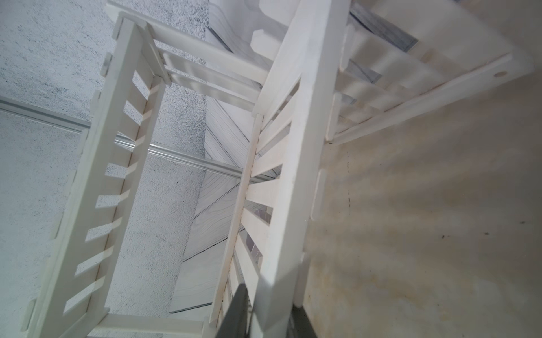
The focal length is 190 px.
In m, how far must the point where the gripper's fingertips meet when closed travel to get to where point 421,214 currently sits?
0.15

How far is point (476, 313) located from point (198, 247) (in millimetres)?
592

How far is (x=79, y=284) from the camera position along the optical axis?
16.7 centimetres

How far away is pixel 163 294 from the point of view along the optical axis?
0.53 m

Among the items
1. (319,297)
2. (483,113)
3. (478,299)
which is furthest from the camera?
(319,297)

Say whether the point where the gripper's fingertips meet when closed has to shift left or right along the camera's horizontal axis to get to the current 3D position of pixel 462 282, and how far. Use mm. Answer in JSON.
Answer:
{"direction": "right", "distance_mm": 129}

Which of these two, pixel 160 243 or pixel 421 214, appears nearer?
pixel 421 214

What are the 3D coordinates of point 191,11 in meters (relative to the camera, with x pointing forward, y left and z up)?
(0.277, 0.110, 0.228)

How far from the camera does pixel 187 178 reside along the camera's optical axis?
0.63m

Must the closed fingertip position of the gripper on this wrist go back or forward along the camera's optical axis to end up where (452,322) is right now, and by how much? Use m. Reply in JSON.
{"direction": "forward", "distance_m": 0.029}

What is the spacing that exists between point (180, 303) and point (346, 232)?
0.53m

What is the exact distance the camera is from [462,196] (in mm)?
137

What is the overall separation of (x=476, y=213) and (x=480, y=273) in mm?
35

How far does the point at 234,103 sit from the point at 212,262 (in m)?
0.49

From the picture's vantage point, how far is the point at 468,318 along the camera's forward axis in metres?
0.12

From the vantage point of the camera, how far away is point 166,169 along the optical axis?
0.62m

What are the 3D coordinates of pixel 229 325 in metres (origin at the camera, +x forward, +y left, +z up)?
(0.067, 0.013, -0.048)

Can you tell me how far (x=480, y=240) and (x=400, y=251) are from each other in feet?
0.18

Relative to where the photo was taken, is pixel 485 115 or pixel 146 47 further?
pixel 146 47

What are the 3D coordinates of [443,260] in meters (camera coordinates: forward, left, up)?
(0.138, -0.129, -0.056)

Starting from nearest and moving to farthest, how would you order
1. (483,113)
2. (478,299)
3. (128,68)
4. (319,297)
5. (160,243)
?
1. (478,299)
2. (483,113)
3. (128,68)
4. (319,297)
5. (160,243)

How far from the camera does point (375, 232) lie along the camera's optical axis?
0.20 metres

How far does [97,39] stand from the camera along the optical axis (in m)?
0.33

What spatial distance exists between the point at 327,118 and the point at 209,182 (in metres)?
0.60

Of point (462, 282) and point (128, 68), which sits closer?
point (462, 282)

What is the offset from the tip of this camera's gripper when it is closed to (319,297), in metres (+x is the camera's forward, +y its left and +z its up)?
(0.166, -0.072, -0.103)

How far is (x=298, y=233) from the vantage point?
7.2cm
